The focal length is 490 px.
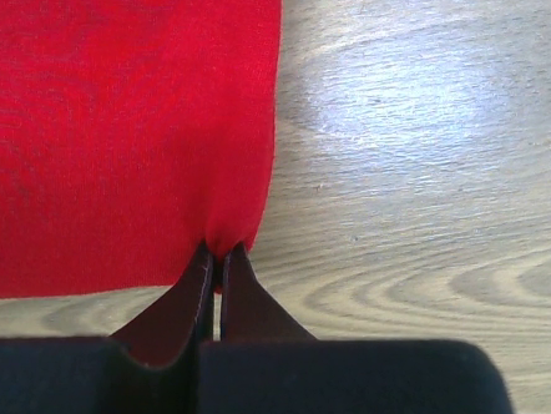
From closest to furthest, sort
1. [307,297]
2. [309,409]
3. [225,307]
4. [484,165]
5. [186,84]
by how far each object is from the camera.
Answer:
[309,409] < [225,307] < [186,84] < [484,165] < [307,297]

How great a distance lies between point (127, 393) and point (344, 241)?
0.115 metres

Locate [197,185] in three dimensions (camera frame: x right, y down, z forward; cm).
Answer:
(-2.2, -0.6, 13.6)

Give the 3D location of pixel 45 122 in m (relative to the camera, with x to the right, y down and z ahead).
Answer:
(-0.060, -0.022, 0.124)

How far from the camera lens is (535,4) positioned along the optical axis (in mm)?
122

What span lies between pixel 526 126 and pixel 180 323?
108 mm

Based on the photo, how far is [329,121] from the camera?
0.442 ft

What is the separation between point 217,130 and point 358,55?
0.041 metres

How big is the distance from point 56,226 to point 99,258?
0.016 metres

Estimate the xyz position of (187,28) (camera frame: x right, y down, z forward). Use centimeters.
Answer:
(-2.1, -4.3, 11.4)

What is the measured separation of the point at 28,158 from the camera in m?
0.128

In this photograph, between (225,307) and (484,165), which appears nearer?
(225,307)

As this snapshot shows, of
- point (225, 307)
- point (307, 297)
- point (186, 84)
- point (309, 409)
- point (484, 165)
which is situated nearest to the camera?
point (309, 409)

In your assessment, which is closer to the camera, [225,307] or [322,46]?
[225,307]

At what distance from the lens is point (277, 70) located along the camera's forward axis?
0.127 metres

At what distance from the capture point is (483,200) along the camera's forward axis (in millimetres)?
148

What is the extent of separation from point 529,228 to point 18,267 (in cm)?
15.8

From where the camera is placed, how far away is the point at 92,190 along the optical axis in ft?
0.442

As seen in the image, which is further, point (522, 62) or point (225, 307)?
point (522, 62)

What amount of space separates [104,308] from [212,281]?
66mm

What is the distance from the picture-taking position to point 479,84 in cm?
13.1

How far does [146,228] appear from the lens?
0.468ft

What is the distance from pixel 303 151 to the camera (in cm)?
13.9
